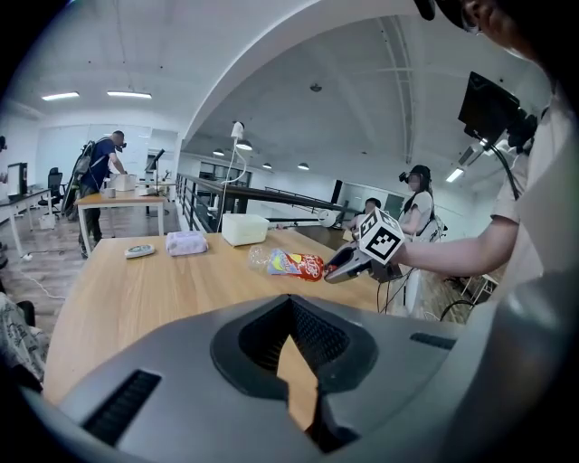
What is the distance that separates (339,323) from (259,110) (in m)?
4.42

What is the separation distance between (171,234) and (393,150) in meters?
5.52

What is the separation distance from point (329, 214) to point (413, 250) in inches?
47.97

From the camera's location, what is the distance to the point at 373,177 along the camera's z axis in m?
4.35

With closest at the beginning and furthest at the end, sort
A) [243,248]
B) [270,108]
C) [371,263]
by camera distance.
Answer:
1. [371,263]
2. [243,248]
3. [270,108]

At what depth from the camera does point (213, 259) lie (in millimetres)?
470

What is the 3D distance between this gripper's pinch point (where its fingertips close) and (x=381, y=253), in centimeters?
21.0

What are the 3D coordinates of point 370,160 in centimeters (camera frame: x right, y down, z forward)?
(301.4, -244.2, 422.3)

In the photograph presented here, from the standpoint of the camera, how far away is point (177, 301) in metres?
0.26

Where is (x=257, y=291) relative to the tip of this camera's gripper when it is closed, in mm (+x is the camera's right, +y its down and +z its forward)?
(-97, 137, 267)

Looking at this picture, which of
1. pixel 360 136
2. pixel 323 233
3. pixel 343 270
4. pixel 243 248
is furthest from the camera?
pixel 360 136

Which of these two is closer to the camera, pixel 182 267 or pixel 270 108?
pixel 182 267

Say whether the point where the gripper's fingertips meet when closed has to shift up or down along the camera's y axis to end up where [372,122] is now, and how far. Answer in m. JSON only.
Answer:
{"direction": "up", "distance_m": 2.656}

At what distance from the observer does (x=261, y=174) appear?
630.7 centimetres

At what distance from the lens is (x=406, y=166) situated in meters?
3.67

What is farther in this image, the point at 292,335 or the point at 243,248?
the point at 243,248

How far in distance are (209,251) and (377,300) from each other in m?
0.69

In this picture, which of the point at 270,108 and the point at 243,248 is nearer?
the point at 243,248

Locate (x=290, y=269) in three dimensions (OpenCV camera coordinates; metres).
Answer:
(0.008, 0.099, 0.308)

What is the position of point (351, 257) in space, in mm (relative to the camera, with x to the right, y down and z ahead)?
(149, 69, 296)

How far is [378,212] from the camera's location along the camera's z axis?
9.68 inches

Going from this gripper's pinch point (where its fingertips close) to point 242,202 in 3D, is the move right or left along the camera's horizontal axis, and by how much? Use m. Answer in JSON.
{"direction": "left", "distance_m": 0.324}

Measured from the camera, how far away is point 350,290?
1.536 feet

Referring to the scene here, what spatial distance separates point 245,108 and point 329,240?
4.04 metres

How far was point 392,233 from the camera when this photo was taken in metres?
0.21

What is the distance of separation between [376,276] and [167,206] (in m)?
4.53

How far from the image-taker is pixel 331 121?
118.28 inches
